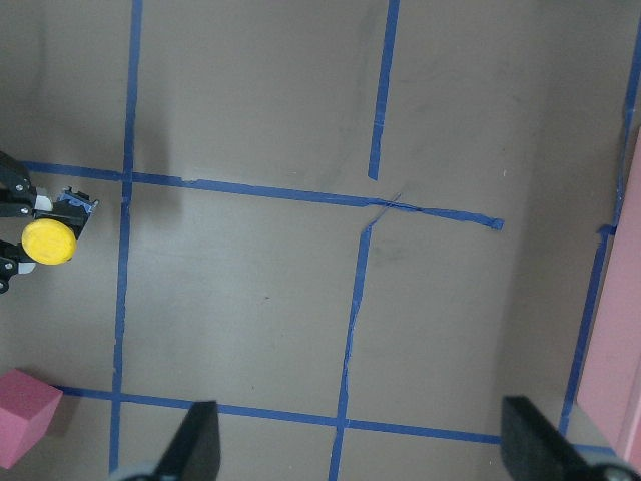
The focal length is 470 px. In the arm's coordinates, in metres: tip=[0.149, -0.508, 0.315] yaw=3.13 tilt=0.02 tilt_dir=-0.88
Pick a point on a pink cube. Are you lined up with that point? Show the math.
Pink cube: pixel (30, 401)
Going straight down, the gripper lands at: (341, 272)
Gap right in the picture ≈ -0.317 m
Gap up in the picture ≈ -0.122 m
Picture right, in the arm's axes = (cos(yaw), sin(yaw)) = (cos(3.13), sin(3.13)) = (-1.000, 0.012)
Picture up, in the arm's axes = (-sin(yaw), cos(yaw)) = (-0.012, -1.000)
Move = gap right × picture right + gap up × picture up = -0.317 × (-1.000, 0.012) + (-0.122) × (-0.012, -1.000) = (0.318, 0.118) m
Target = tip + move = (0.149, -0.508) + (0.318, 0.118) = (0.467, -0.390) m
Length of the move = √(0.318² + 0.118²) = 0.339 m
Lined up (within 0.02 m)? 0.339 ≥ 0.02, so no
